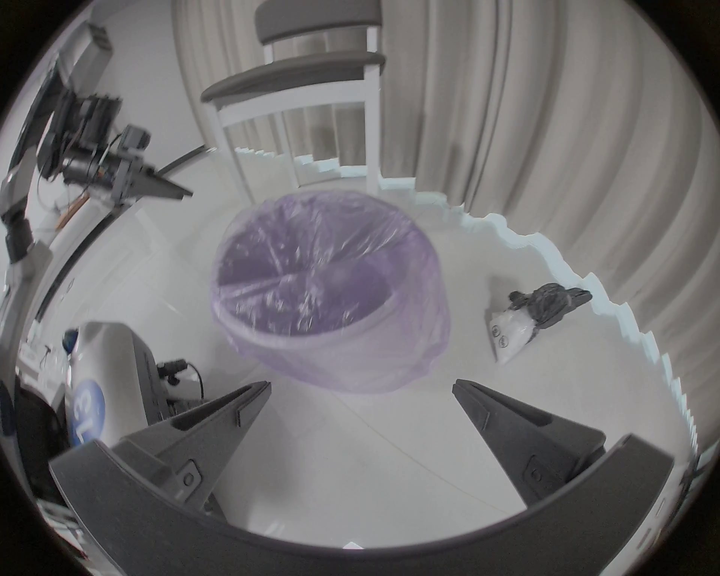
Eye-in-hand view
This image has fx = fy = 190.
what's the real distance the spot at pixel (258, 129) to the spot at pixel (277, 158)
0.301 meters
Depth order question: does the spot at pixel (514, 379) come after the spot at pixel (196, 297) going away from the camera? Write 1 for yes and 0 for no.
0
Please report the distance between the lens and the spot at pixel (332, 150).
0.881 meters
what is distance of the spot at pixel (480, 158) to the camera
0.443 meters
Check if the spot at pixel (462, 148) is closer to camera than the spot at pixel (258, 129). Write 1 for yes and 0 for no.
1
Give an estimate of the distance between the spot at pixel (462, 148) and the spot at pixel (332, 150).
0.683 meters
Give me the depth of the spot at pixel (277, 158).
1.109 meters
